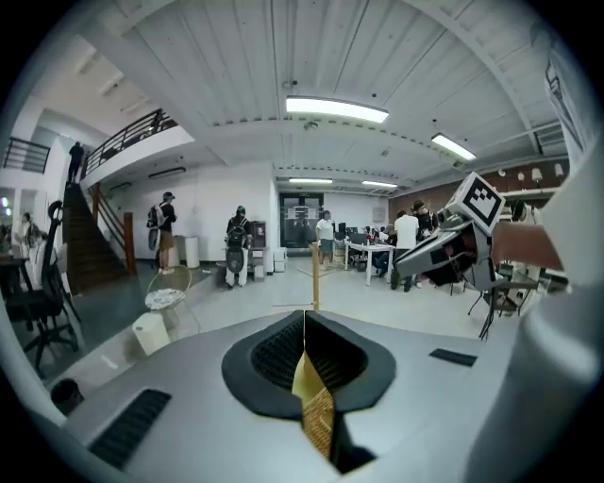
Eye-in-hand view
### What's the depth to point column 195, row 149? A rough figure will do.
2.3 m

### Depth-wise, how much farther is point column 319, row 162 than point column 192, row 280? A rough figure will do.
1.5 m

### Can you tell how far point column 192, row 230 is from the camera? A rough figure will do.
3.1 m

### Which sits in front relative to the camera, point column 400, row 143 or point column 212, row 163?
point column 400, row 143

### Say the depth of point column 427, row 169. A rough figure will do.
3.1 m

